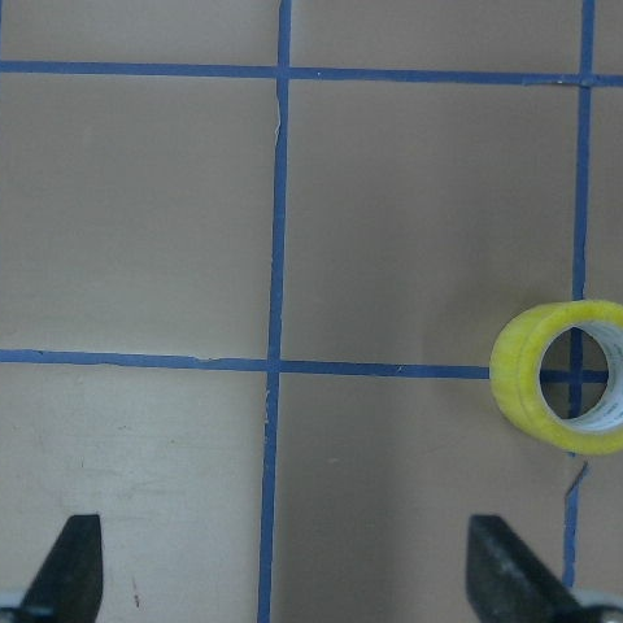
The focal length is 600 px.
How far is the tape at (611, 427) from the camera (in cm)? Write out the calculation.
Physical span ≈ 10.6 cm
Edges: (567, 303), (567, 449)
Span in pixels = 449 − 303 = 146 px
Depth = focal length × physical span / span in pixels = 600 × 10.6 / 146 = 43.6 cm
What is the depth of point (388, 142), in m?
0.486
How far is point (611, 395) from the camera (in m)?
0.468
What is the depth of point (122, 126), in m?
0.492
